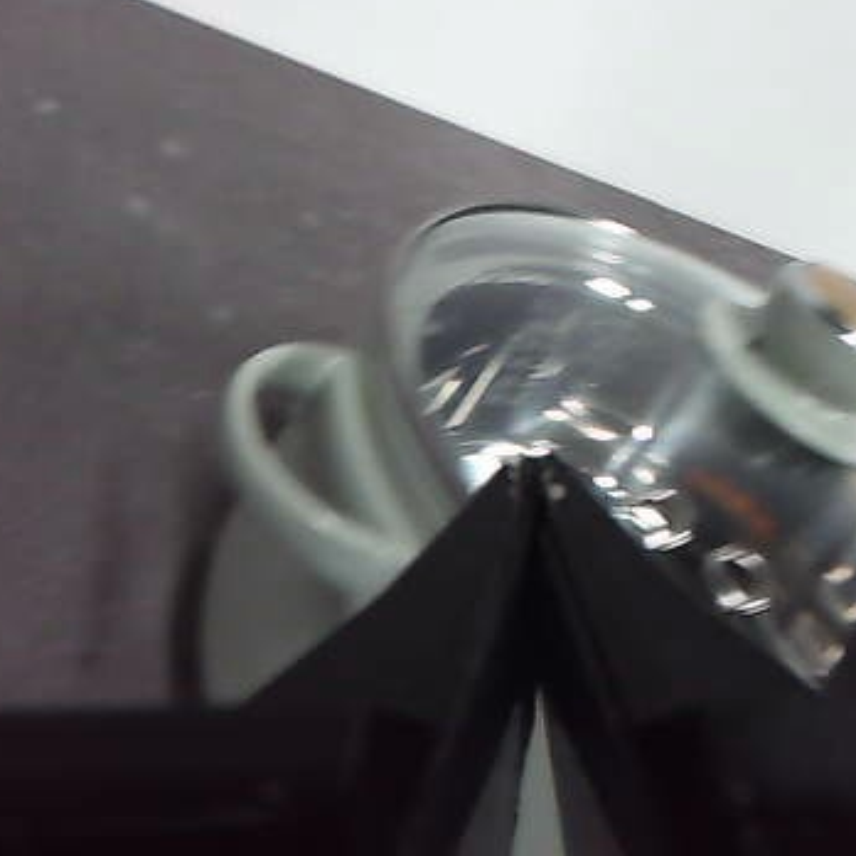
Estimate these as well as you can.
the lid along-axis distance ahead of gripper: 15.0 cm.
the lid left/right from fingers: Right: 6.4 cm.
